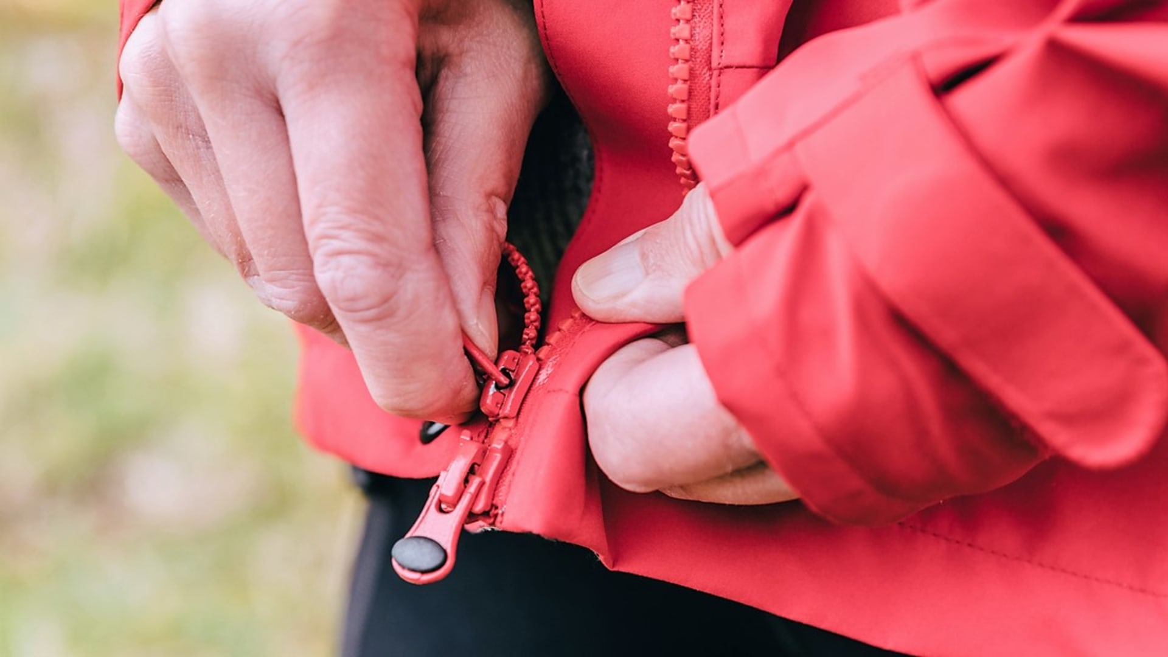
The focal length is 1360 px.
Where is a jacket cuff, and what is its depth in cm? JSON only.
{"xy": [779, 403], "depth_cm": 31.9}
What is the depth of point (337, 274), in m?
0.360
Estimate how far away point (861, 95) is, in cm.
31.3
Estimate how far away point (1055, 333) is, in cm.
30.4
